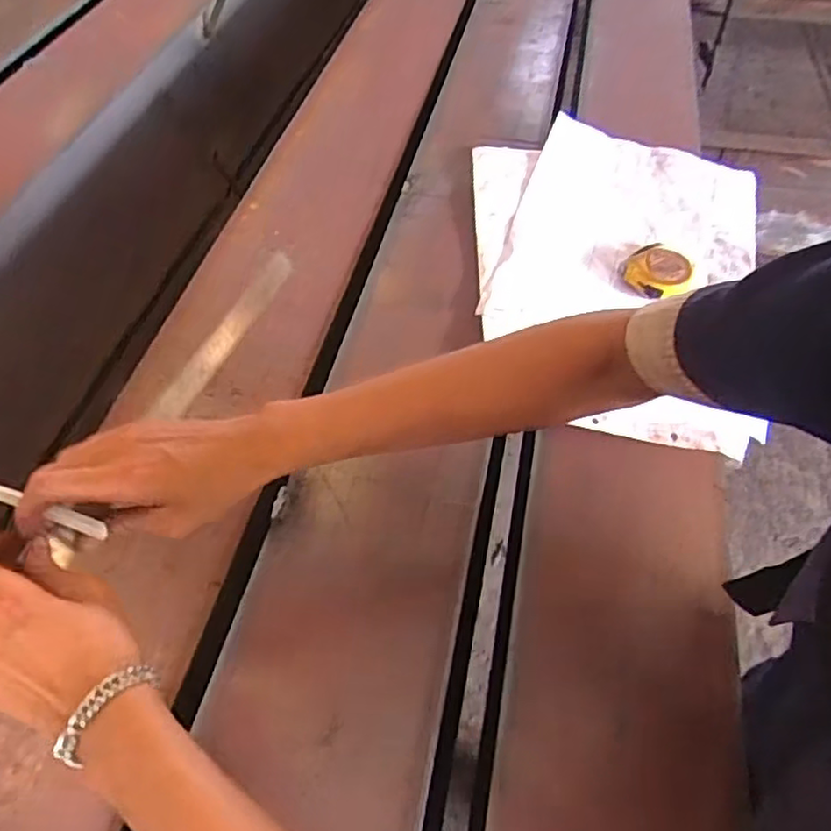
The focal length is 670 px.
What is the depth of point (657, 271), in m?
0.773
